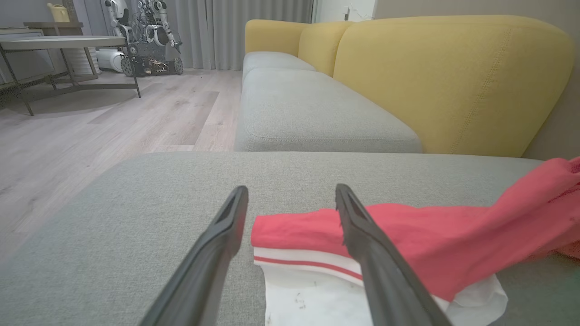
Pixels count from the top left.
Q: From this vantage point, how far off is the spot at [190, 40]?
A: 310.4 centimetres
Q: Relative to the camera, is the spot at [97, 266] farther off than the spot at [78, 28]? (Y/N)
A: N
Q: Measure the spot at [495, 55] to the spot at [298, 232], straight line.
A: 69.4 centimetres
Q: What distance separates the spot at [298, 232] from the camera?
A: 19.4 centimetres
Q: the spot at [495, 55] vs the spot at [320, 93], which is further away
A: the spot at [320, 93]
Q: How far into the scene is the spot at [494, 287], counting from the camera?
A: 18.7 centimetres
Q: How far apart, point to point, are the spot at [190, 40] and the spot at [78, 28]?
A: 130.8 centimetres
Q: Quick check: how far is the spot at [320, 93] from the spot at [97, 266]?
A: 85.5 centimetres
